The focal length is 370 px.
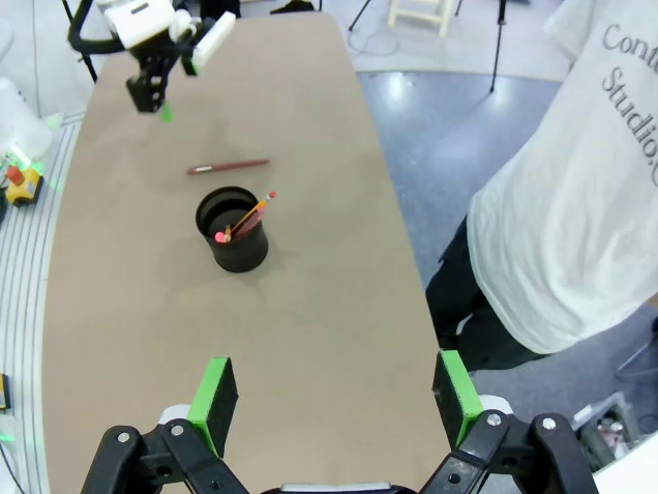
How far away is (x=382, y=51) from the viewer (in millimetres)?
2237

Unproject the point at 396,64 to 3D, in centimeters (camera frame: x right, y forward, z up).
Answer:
(43.1, 218.3, 116.4)

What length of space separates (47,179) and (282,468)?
86.9 centimetres

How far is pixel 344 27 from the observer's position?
2360mm

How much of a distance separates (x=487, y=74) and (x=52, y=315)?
8.721ft

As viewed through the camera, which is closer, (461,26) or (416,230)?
(416,230)

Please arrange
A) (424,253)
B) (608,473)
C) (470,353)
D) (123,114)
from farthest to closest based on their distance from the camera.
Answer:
(424,253), (470,353), (123,114), (608,473)

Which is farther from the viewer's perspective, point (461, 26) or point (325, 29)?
point (461, 26)

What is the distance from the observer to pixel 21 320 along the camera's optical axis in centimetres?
59.7

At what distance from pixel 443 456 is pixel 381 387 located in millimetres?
127

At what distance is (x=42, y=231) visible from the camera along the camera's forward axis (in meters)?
0.691

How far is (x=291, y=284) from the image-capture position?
52.3 centimetres

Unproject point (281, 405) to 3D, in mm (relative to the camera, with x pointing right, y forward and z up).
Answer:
(-60, 448, -201)

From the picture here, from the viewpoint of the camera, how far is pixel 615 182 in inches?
12.93

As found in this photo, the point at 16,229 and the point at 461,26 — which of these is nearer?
the point at 16,229

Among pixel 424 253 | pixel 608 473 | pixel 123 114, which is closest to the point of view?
pixel 608 473

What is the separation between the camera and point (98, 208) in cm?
56.6

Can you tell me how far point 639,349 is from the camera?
136.4 cm

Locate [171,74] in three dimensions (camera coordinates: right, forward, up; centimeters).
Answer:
(-35.0, 72.5, 38.6)

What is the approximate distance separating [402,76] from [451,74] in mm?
352

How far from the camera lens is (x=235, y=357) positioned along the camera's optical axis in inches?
18.61

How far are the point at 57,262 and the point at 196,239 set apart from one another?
261mm

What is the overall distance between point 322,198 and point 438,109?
1.725m
